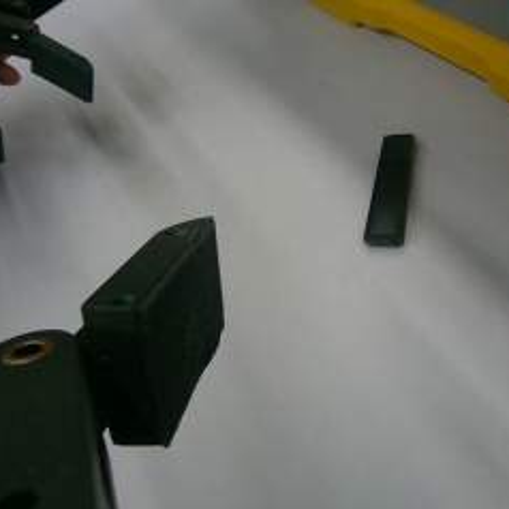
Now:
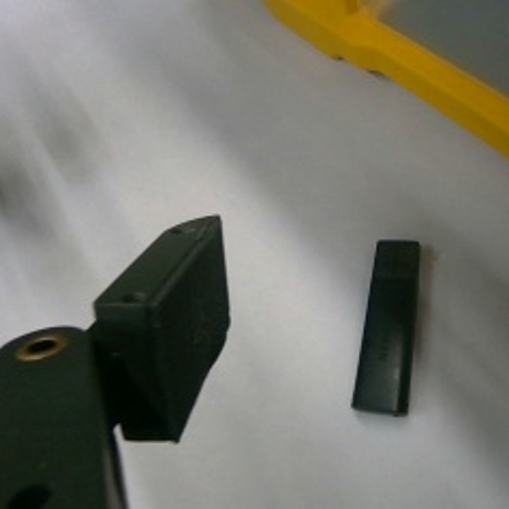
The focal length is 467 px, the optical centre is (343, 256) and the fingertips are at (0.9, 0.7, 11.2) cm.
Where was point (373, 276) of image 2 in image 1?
[379, 160]
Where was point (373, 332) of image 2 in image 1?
[378, 192]
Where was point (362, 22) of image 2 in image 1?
out of view
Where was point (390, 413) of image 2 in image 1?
[390, 241]
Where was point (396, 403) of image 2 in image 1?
[395, 231]
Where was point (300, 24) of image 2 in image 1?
[328, 2]
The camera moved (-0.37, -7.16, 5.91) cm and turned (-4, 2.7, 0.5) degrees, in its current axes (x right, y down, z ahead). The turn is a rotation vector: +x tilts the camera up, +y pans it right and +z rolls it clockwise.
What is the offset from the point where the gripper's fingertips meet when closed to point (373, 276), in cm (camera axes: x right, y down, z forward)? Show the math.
Match in image 1: (379, 160)
Lens distortion: small
Without the rotation = (379, 160) rotated by (4, -2.7, -0.5) degrees = (356, 126)
Disparity in y = 126 − 276 = -150 px
Pixels from centre = 126 − 256 = -130 px
Depth = (focal length × move down − pixels from centre × move ahead) ÷ disparity = (467 × (-7.16) − (-130) × 5.91) ÷ (-150) = (-3343.72 − (-768.3)) ÷ (-150) = -2575.42 ÷ (-150) = 17.2 cm
Right of the camera = (x − centre x) × depth ÷ focal length = (373 − 343) × 17.2 ÷ 467 = 1.1 cm
Down from the camera = (y − centre y) × depth ÷ focal length = (276 − 256) × 17.2 ÷ 467 = 0.7 cm
Offset = (right, down, depth) − fingertips = (1.1, 0.7, 17.2) − (0.9, 0.7, 11.2) = (0.2, 0.0, 6.0) cm
Is that point where the fingertips would close? no
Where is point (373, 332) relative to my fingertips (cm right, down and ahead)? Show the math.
Match in image 1: (378, 192)
Lens distortion: small
Without the rotation = (378, 192) rotated by (4, -2.7, -0.5) degrees = (356, 158)
Disparity in y = 158 − 332 = -174 px
Pixels from centre = 158 − 256 = -98 px
Depth = (focal length × move down − pixels from centre × move ahead) ÷ disparity = (467 × (-7.16) − (-98) × 5.91) ÷ (-174) = (-3343.72 − (-579.18)) ÷ (-174) = -2764.54 ÷ (-174) = 15.9 cm
Right of the camera = (x − centre x) × depth ÷ focal length = (373 − 343) × 15.9 ÷ 467 = 1.0 cm
Down from the camera = (y − centre y) × depth ÷ focal length = (332 − 256) × 15.9 ÷ 467 = 2.6 cm
Offset = (right, down, depth) − fingertips = (1.0, 2.6, 15.9) − (0.9, 0.7, 11.2) = (0.1, 1.9, 4.7) cm
Is that point where the fingertips would close? no
